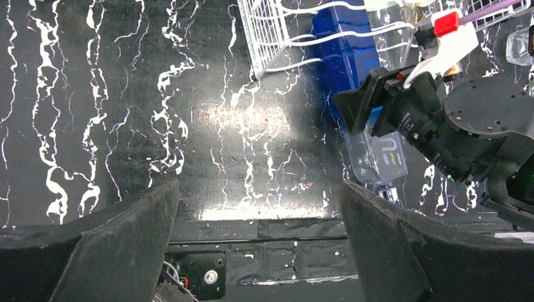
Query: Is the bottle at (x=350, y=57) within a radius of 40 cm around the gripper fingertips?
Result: yes
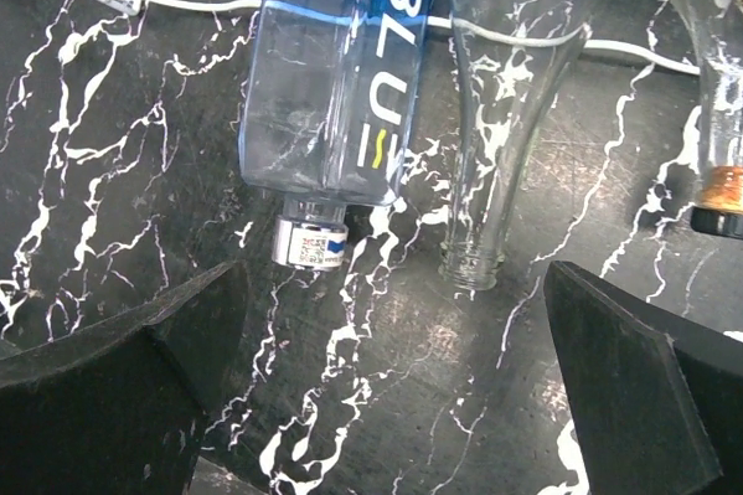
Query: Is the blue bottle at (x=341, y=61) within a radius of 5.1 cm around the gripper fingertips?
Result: no
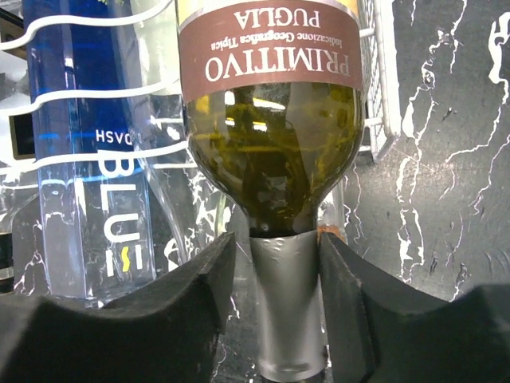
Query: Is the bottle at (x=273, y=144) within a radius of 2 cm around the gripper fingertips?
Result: no
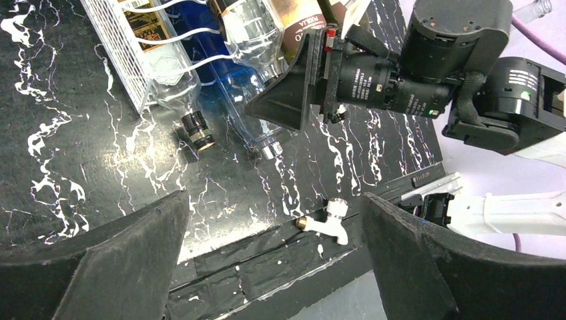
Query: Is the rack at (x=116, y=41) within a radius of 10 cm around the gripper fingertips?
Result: no
